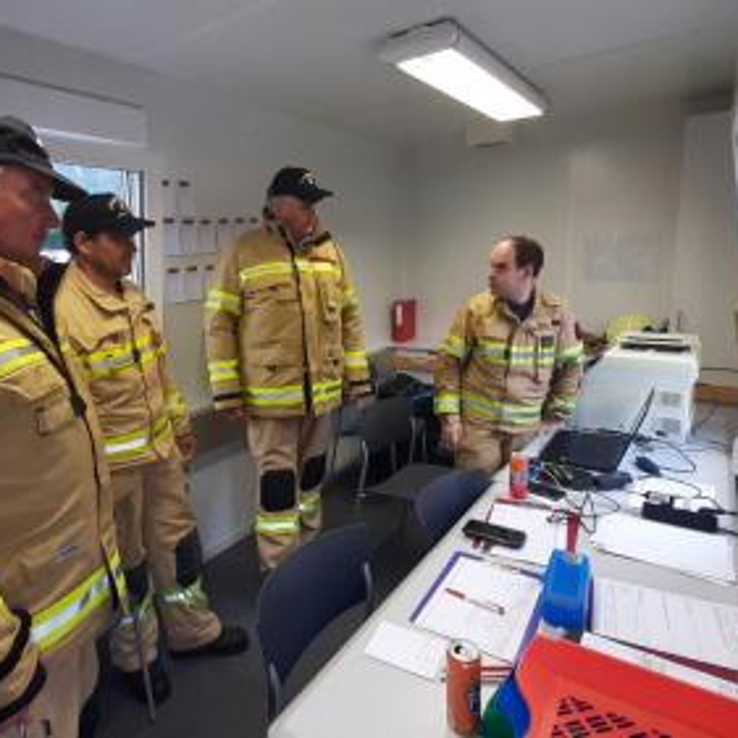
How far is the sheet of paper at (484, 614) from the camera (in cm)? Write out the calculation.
Edge pixels: (433, 584), (530, 625)
Actual size ≈ 24.5 cm
Size in pixels = √((530 − 433)² + (625 − 584)²) = 105 px
Focal length ≈ 590 px
Distance from the camera = focal length × actual size ÷ size in pixels = 590 × 24.5 ÷ 105 = 137.7 cm
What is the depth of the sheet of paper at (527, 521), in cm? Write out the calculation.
Edge pixels: (487, 520), (564, 520)
Actual size ≈ 22.9 cm
Size in pixels = 564 − 487 = 77 px
Distance from the camera = focal length × actual size ÷ size in pixels = 590 × 22.9 ÷ 77 = 175.5 cm
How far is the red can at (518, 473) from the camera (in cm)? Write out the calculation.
Edge pixels: (519, 451), (519, 501)
Actual size ≈ 16.6 cm
Size in pixels = 501 − 451 = 50 px
Distance from the camera = focal length × actual size ÷ size in pixels = 590 × 16.6 ÷ 50 = 195.9 cm
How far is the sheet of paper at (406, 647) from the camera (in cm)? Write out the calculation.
Edge pixels: (370, 635), (445, 662)
Actual size ≈ 16.6 cm
Size in pixels = √((445 − 370)² + (662 − 635)²) = 80 px
Distance from the camera = focal length × actual size ÷ size in pixels = 590 × 16.6 ÷ 80 = 122.4 cm
